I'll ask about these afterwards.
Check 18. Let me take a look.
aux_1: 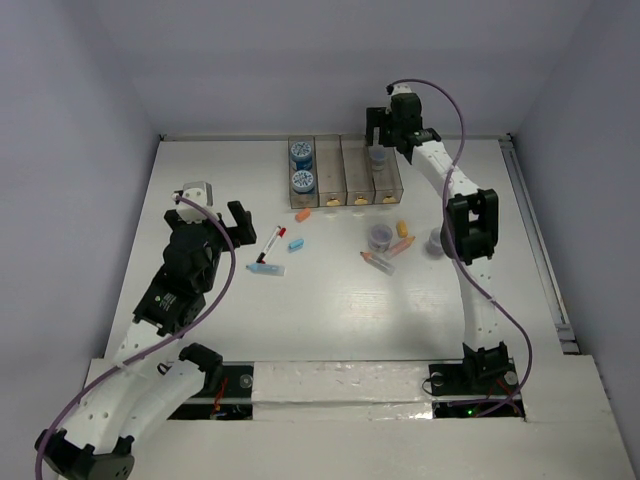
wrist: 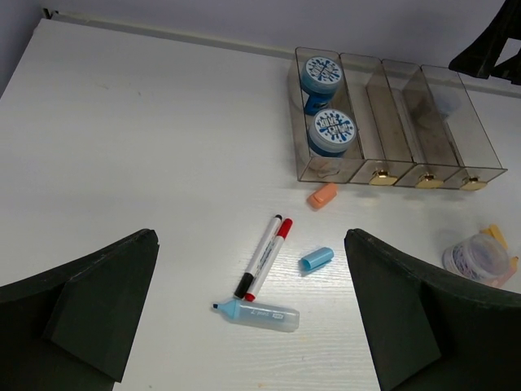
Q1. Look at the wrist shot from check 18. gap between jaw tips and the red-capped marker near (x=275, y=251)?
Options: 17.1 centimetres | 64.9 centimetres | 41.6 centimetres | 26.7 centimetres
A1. 26.7 centimetres

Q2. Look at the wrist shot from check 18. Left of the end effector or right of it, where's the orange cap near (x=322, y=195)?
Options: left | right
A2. right

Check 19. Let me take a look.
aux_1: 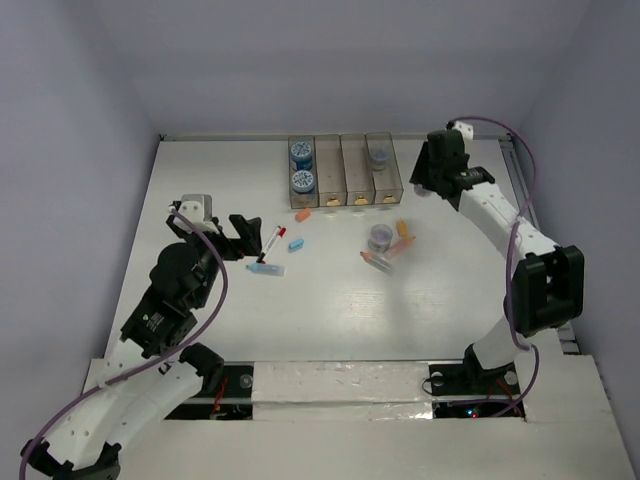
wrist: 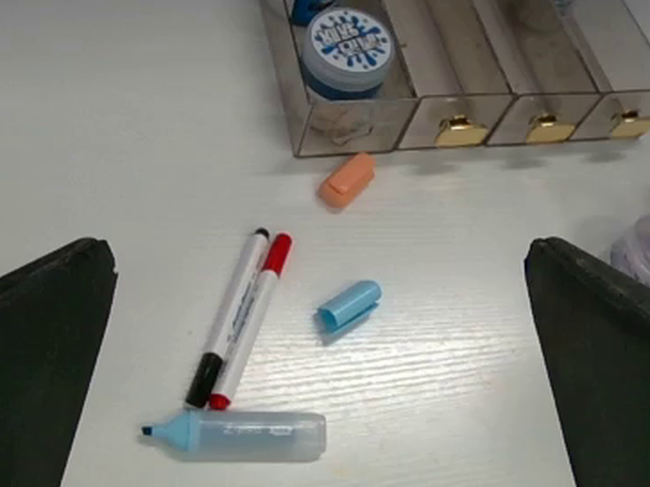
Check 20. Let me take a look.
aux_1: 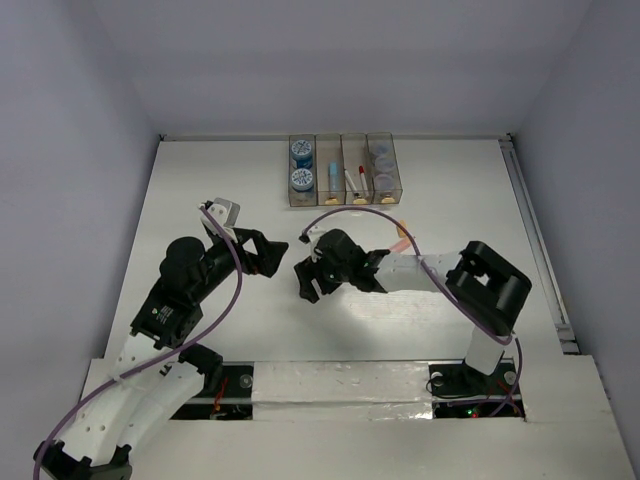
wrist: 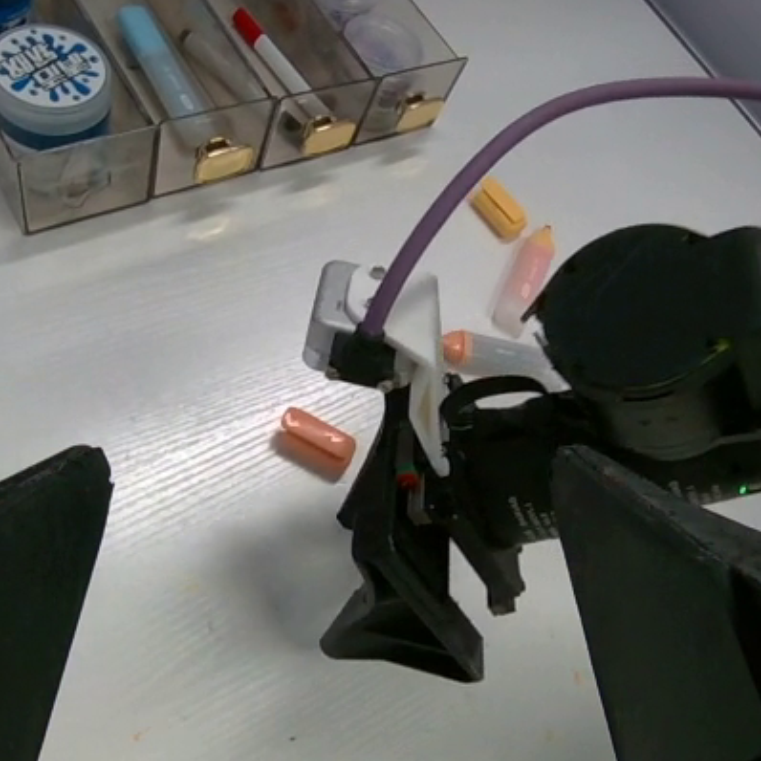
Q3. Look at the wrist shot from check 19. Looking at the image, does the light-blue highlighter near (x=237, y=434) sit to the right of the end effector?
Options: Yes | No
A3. No

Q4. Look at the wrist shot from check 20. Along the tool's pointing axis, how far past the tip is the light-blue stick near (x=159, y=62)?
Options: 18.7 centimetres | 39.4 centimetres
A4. 39.4 centimetres

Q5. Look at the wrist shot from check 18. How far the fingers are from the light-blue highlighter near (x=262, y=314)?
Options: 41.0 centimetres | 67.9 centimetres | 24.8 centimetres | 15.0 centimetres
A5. 24.8 centimetres

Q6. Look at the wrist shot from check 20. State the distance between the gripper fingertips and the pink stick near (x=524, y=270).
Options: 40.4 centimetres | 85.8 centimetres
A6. 40.4 centimetres

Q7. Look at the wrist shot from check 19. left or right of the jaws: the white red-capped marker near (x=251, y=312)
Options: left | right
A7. left

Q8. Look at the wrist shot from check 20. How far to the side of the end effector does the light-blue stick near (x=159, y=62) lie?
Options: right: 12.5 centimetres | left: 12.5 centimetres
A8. left: 12.5 centimetres

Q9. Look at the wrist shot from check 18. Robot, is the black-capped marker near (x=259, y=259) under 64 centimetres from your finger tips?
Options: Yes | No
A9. Yes

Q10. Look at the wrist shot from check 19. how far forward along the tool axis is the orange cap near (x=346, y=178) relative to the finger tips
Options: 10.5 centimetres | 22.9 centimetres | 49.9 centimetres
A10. 22.9 centimetres

